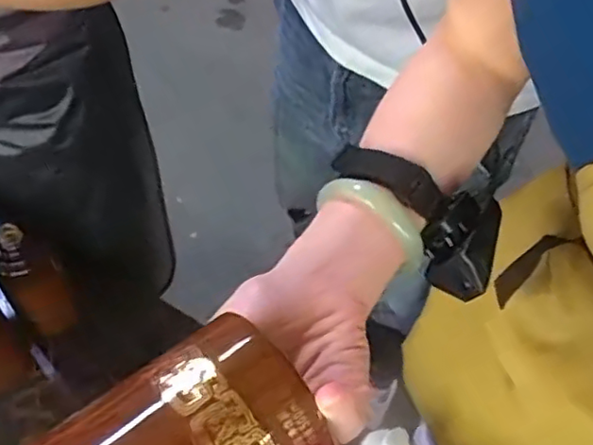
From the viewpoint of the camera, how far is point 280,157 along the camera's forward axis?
996mm

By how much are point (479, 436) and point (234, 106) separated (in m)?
1.955

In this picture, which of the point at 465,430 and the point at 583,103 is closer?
the point at 583,103

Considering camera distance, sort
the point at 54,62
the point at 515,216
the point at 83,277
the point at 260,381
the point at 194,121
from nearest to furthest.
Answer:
1. the point at 260,381
2. the point at 515,216
3. the point at 54,62
4. the point at 83,277
5. the point at 194,121

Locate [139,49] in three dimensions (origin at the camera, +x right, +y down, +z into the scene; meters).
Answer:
(-0.574, -0.631, 2.184)

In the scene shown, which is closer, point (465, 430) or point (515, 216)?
point (515, 216)

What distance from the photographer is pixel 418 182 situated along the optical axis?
1.213ft

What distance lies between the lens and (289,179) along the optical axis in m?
1.026

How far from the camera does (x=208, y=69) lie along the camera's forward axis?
2.357 meters

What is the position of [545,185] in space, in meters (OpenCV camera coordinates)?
(0.229, -0.034, 0.571)

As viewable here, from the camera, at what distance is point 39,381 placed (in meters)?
0.805

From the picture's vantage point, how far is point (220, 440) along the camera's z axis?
0.220 m

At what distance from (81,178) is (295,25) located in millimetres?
344

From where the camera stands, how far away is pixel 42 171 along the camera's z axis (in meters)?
0.757

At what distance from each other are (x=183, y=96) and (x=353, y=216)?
2.088 metres

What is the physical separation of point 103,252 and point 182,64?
1552 millimetres

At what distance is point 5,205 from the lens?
2.721 ft

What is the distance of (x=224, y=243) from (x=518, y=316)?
112.7 centimetres

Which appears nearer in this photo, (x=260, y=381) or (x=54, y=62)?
(x=260, y=381)

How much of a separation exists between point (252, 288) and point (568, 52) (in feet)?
0.613

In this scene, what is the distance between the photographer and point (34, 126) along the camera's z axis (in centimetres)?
70.9

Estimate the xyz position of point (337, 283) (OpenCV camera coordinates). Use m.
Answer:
(0.022, 0.033, 0.325)

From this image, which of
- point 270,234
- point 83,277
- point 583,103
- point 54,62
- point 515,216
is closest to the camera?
point 583,103
